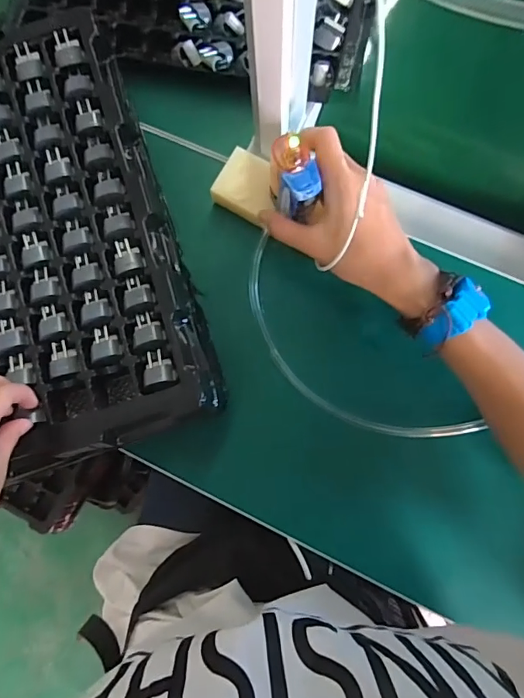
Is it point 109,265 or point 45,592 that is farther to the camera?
point 45,592

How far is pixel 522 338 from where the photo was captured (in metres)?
0.46

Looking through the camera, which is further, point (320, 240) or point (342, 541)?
point (342, 541)

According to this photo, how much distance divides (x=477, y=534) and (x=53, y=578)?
44.63 inches

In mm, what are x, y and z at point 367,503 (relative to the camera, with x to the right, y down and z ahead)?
(93, 138, 436)

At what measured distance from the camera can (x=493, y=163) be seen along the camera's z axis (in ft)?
1.93

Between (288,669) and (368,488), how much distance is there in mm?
210

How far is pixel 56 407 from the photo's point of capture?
384mm

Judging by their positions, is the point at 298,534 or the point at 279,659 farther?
the point at 298,534

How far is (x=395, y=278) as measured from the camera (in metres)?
0.37

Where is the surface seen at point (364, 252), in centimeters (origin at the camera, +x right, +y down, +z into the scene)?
(7.7, -7.4, 37.0)

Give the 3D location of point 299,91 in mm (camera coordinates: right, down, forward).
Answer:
(30, -212, 394)

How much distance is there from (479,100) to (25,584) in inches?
53.97

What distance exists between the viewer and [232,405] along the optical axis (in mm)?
443

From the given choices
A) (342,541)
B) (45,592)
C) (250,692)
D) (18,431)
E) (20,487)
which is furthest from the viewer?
(45,592)

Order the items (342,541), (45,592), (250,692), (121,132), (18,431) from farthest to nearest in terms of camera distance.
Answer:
(45,592) > (342,541) > (121,132) > (18,431) > (250,692)

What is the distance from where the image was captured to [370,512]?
43.4 cm

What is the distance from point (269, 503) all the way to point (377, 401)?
0.14 meters

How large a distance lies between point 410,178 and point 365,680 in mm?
582

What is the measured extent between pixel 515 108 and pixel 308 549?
1.709 feet

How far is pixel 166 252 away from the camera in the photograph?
39.7 centimetres

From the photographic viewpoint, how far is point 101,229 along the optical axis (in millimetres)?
382

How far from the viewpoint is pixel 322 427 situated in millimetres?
446
